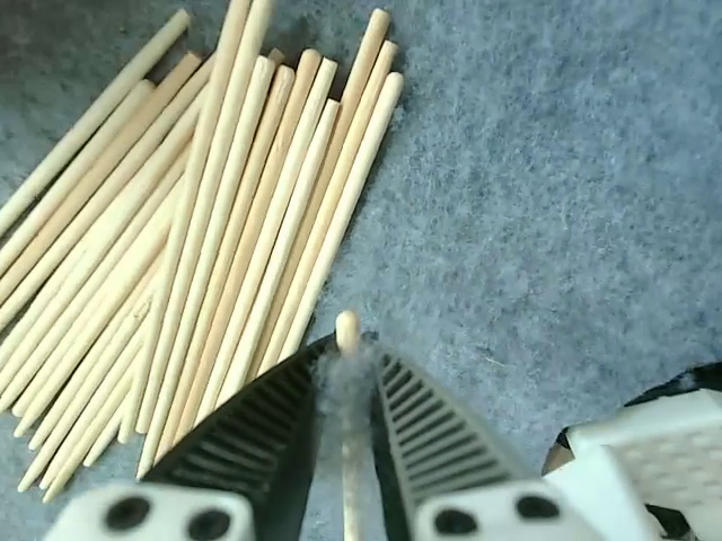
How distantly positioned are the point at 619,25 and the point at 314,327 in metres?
0.14

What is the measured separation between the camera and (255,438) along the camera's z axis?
9.5 centimetres

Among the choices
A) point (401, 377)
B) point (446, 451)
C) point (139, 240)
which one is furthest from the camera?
point (139, 240)

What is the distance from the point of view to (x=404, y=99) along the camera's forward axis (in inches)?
6.24

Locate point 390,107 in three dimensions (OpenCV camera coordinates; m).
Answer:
(0.009, -0.049, 0.155)

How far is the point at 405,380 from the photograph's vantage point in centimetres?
11.8

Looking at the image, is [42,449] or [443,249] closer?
[443,249]

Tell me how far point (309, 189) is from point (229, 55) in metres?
0.04

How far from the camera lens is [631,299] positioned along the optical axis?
0.17 m

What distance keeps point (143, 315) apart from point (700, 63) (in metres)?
0.20

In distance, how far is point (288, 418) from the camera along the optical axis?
0.10 m

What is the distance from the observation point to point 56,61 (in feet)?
0.55

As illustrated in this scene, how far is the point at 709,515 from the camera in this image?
0.599 ft

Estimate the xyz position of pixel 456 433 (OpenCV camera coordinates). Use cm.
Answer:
(1.8, 3.1, 9.7)

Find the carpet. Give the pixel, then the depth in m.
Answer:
(542, 169), 0.162 m

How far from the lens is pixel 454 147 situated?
0.532 ft

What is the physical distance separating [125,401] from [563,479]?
0.17m

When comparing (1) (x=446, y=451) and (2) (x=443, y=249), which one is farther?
(2) (x=443, y=249)
